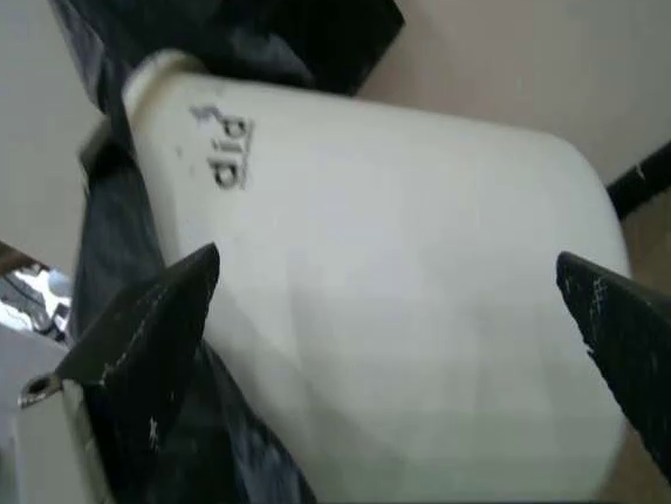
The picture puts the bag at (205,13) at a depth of 40 cm.
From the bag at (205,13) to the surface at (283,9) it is 8 cm.
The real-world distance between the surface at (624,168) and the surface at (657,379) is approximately 56 cm.
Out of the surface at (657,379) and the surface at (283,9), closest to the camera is the surface at (657,379).
